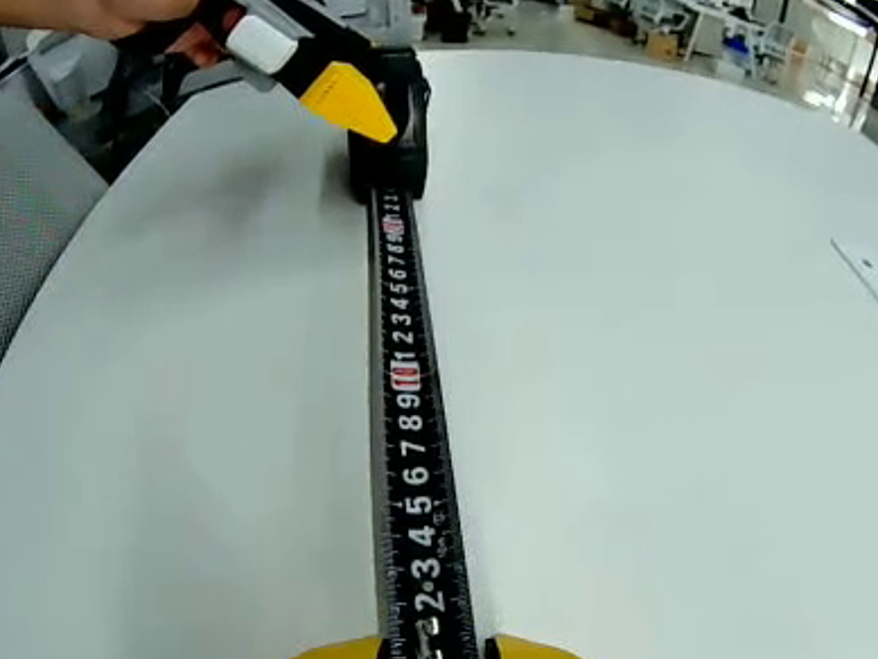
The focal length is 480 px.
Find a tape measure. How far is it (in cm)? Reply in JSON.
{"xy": [429, 637], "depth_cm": 11.5}
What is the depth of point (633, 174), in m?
0.28
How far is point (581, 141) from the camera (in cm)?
30.9
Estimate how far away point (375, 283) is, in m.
0.20
